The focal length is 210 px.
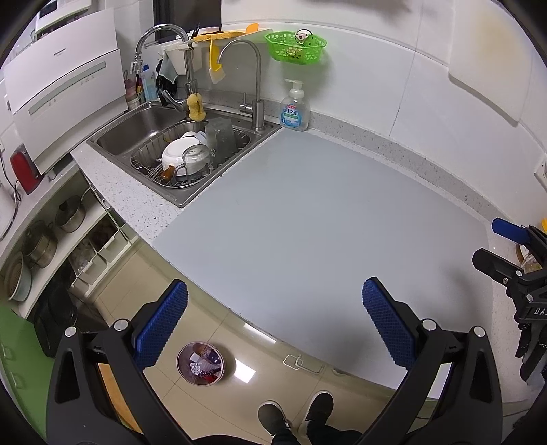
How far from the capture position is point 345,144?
552mm

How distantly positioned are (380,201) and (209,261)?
1.199 ft

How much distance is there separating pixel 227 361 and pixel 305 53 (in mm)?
1236

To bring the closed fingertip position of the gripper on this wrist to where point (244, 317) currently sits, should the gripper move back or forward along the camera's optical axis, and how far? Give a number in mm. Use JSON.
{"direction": "forward", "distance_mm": 135}

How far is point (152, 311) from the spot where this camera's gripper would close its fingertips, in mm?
76

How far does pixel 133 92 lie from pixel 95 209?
0.680 meters

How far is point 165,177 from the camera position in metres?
0.501

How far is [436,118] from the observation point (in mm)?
367

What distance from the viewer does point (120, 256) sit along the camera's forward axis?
1.094 m

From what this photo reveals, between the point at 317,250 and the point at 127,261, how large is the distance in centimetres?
136.4

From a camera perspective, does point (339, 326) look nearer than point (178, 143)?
Yes

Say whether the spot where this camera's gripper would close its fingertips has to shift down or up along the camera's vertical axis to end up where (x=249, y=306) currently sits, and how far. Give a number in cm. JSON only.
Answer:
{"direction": "down", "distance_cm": 8.3}

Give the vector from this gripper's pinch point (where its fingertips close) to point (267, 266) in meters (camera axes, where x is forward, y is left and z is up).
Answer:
(0.184, 0.008, -0.034)

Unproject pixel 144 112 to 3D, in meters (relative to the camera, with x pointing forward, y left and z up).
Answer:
(0.769, 0.618, 0.522)

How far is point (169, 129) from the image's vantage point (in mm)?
610

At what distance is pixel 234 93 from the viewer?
0.643 meters

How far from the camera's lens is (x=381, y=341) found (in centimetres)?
24.1

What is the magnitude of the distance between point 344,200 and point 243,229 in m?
0.212

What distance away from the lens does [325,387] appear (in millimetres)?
785

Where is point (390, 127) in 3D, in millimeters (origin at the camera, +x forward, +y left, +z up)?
(467, -322, 256)

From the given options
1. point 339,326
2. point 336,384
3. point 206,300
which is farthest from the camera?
point 206,300

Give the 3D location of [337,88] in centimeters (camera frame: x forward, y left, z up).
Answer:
(47.1, -17.8, 36.5)

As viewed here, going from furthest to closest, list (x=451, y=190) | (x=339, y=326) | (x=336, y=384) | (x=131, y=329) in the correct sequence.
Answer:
(x=336, y=384), (x=451, y=190), (x=339, y=326), (x=131, y=329)

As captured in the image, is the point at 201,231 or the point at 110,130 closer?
the point at 201,231

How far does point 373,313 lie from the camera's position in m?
0.091

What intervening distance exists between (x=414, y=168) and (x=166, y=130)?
31.21 inches

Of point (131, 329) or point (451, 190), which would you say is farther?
point (451, 190)
